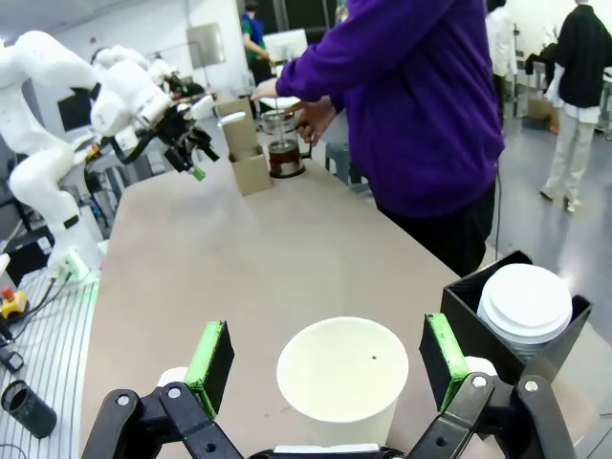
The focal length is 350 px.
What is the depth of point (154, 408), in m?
0.09
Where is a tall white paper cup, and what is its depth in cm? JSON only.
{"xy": [343, 382], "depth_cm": 25.1}
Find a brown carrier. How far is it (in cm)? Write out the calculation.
Location: (251, 170)
Endpoints: (230, 101), (258, 191)
Size in pixels = sqrt((258 - 230)**2 + (191 - 101)**2) = 94 px
True size ~ 24.3 cm
Distance = focal length * true size / size in pixels = 350 * 24.3 / 94 = 90.5 cm
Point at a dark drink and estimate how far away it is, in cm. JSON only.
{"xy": [284, 163], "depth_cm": 90.7}
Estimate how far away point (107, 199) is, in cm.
229.0
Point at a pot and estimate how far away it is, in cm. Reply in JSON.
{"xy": [280, 129], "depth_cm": 86.0}
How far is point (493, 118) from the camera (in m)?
0.59
